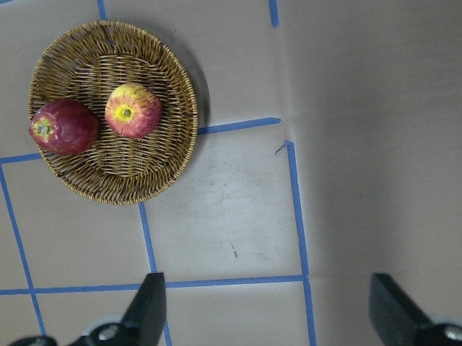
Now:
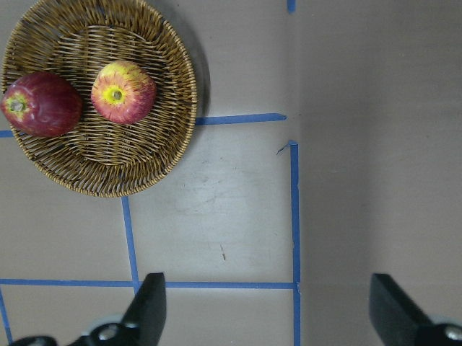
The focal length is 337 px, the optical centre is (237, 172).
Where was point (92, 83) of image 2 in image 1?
[105, 105]
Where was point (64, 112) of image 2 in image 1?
[83, 132]
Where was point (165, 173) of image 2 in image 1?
[174, 178]
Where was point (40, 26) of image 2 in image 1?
[58, 60]
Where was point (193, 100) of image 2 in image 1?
[194, 111]
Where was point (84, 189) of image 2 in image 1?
[104, 199]
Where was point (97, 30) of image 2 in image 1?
[107, 59]
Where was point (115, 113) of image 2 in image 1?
[126, 128]
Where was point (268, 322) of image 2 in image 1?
[282, 315]
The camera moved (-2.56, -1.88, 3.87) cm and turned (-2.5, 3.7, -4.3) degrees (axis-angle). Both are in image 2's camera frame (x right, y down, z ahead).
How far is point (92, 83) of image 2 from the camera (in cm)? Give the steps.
Match in image 1: (105, 105)
Lens distortion: small
Without the rotation = (105, 105) rotated by (2.5, -3.7, 4.3) degrees = (84, 77)
Parallax in x = 84 - 92 = -8 px, too small to triangulate
Depth by eye ~ 42.7 cm
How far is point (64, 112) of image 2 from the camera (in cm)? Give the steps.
Match in image 1: (83, 132)
Lens distortion: small
Without the rotation = (83, 132) rotated by (2.5, -3.7, 4.3) degrees = (59, 103)
Parallax in y = 103 - 112 = -9 px, too small to triangulate
Depth by eye ~ 39.5 cm
